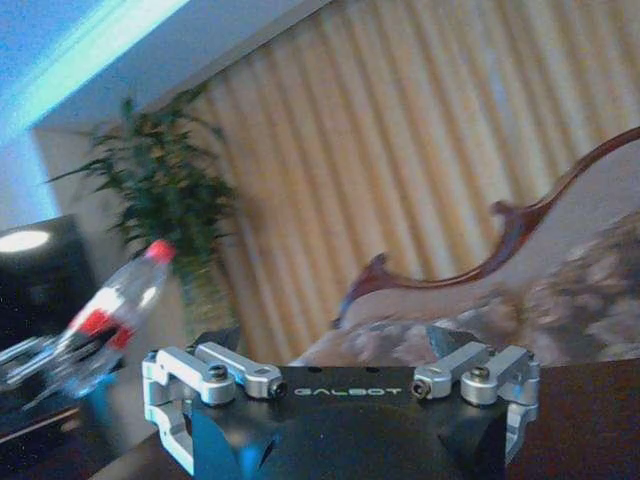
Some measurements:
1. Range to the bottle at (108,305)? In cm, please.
48.4
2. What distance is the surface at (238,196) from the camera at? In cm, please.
274.5
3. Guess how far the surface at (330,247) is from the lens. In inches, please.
99.5
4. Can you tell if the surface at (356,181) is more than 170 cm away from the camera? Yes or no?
Yes.
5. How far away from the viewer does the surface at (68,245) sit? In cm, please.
223.2
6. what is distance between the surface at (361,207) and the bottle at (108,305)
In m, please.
2.002
